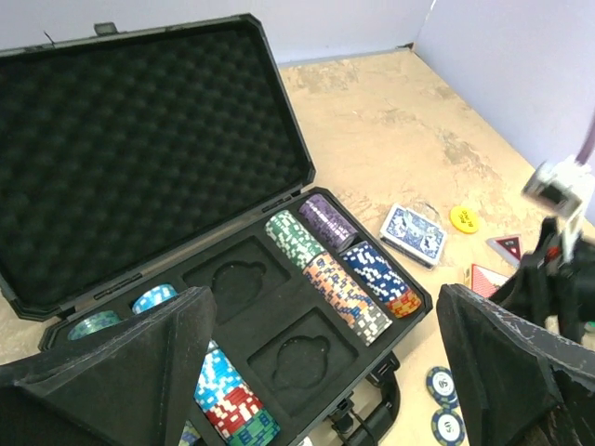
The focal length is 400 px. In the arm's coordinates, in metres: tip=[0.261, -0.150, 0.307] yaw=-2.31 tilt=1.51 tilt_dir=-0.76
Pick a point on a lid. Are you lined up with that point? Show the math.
Lid: pixel (116, 140)
Going straight down, the gripper lands at: (252, 427)
Gap right in the picture: about -0.171 m
Gap up in the picture: about 0.229 m
Picture right, in the arm's axes = (cos(yaw), sin(yaw)) = (cos(-2.31), sin(-2.31)) = (-0.674, -0.739)
Picture up, in the arm's axes = (-sin(yaw), cos(yaw)) = (0.739, -0.674)
Move = gap right * picture right + gap up * picture up = -0.171 * (-0.674, -0.739) + 0.229 * (0.739, -0.674) = (0.284, -0.028) m
Target = tip + move = (0.261, -0.150) + (0.284, -0.028) = (0.545, -0.178) m
Length of the move = sqrt(0.284^2 + (-0.028)^2) = 0.285 m
Lined up (within 0.02 m)? 0.285 >= 0.02, so no
